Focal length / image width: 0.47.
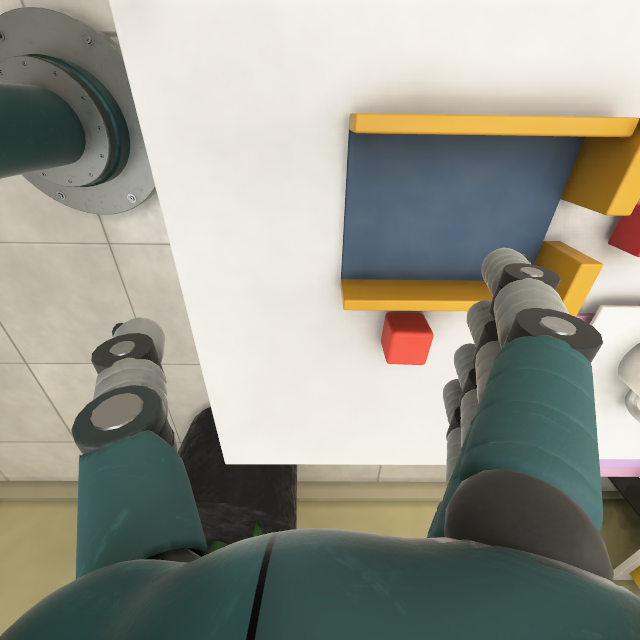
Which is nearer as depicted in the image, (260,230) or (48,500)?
(260,230)

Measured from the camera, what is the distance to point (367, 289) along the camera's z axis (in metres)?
0.319

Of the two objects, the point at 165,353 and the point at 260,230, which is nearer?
the point at 260,230

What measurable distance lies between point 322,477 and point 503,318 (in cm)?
203.5

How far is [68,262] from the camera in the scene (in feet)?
3.755

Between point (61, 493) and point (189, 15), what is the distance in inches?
96.64

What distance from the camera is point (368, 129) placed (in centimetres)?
22.5

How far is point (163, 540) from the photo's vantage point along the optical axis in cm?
6.5

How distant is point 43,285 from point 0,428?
1.018 metres

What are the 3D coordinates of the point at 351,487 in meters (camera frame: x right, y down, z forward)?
(0.187, 0.993, 1.889)

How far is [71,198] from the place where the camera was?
3.220ft

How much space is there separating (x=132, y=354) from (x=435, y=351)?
1.165ft

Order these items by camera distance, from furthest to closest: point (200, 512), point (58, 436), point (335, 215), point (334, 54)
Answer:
1. point (58, 436)
2. point (200, 512)
3. point (335, 215)
4. point (334, 54)

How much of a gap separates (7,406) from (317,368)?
192.8cm

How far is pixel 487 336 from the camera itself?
0.372ft

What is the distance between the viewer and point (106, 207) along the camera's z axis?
39.24 inches

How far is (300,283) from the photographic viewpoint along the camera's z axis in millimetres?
346

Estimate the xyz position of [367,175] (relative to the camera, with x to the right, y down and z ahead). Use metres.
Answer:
(0.042, -0.128, 0.283)

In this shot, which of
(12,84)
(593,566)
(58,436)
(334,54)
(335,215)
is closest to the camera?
(593,566)

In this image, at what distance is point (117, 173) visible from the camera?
924 millimetres

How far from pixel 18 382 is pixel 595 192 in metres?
2.047

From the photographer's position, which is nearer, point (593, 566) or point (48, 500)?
point (593, 566)

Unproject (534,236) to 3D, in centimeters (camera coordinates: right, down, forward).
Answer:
(21.1, -8.2, 31.4)
